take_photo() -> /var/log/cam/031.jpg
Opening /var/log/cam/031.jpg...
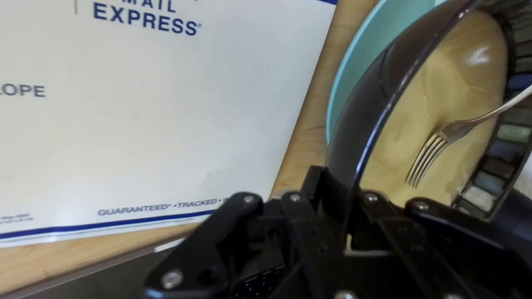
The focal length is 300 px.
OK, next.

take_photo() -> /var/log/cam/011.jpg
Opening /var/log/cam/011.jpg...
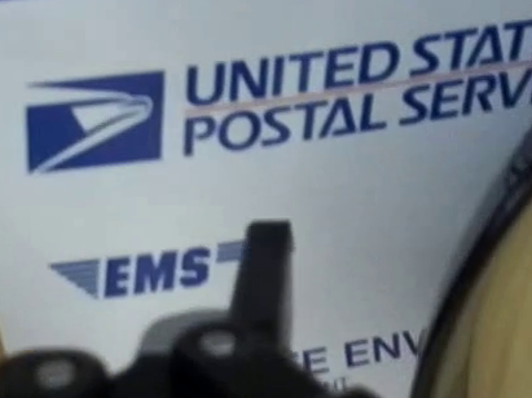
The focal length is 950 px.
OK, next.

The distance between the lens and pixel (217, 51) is 18.1 cm.
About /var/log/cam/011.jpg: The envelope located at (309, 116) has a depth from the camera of 18.8 cm.
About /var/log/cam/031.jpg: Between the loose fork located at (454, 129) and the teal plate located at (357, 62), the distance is 9.8 cm.
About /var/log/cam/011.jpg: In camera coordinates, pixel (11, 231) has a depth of 20.0 cm.
